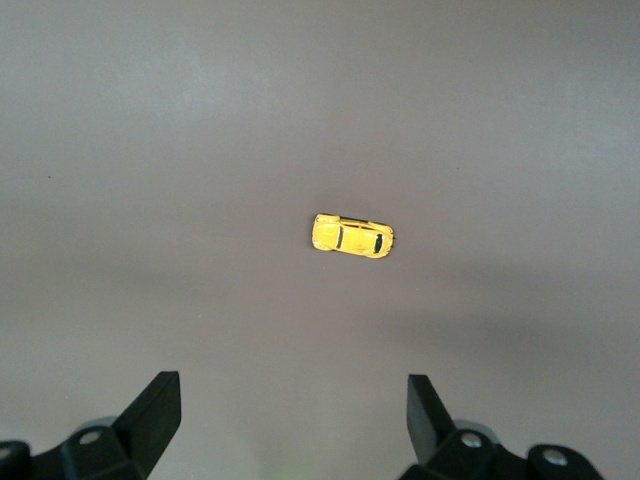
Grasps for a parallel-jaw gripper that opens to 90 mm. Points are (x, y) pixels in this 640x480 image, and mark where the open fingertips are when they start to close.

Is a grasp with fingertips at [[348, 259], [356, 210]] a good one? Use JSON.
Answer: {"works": true}

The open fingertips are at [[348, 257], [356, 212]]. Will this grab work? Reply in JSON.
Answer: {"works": true}

